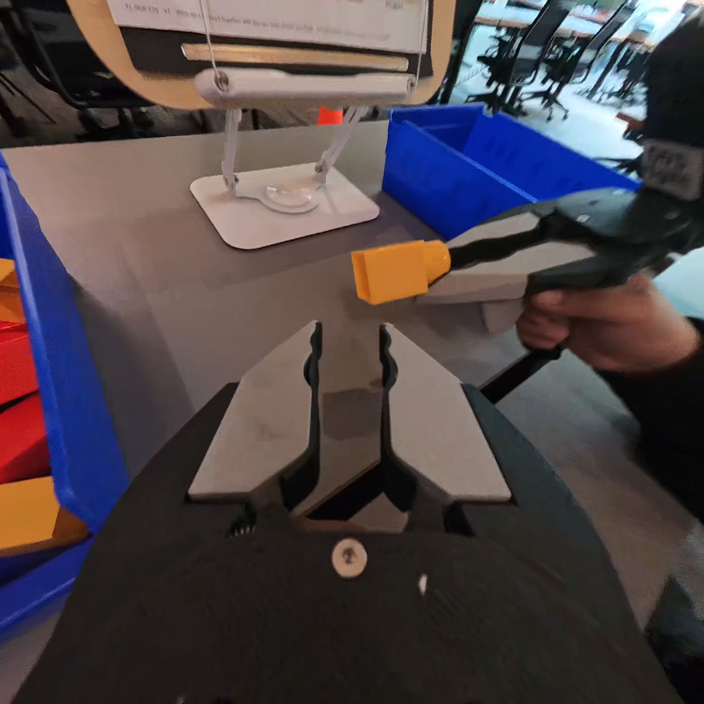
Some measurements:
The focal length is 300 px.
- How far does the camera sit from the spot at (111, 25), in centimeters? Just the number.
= 19
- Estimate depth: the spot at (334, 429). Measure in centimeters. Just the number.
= 24
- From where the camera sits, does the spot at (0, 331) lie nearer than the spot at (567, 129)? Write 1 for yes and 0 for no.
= 1
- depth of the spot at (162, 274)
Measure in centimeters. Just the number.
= 30
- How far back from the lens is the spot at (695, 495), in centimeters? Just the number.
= 23
